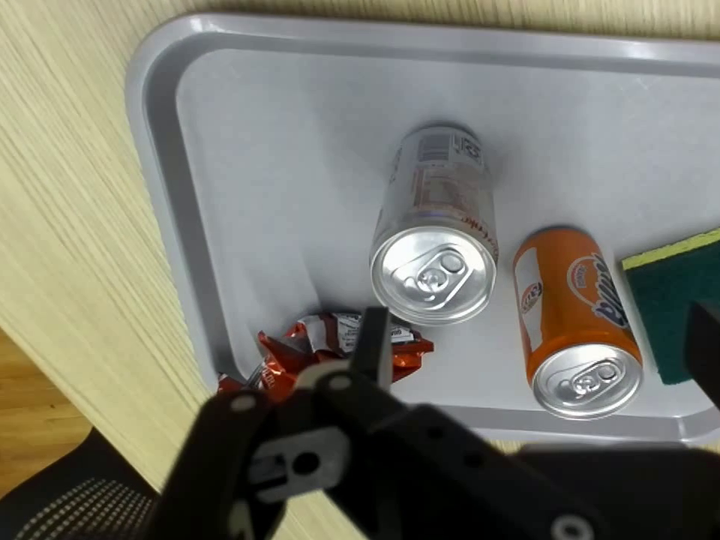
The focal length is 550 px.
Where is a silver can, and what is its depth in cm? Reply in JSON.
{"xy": [442, 181], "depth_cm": 24.5}
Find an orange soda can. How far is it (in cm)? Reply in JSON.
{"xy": [562, 293], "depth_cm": 27.8}
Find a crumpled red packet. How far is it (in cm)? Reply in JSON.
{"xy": [281, 368], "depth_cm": 33.1}
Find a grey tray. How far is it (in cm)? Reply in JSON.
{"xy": [521, 46], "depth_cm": 25.8}
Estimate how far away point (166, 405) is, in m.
0.420
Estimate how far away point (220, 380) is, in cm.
37.7
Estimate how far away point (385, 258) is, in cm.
22.8
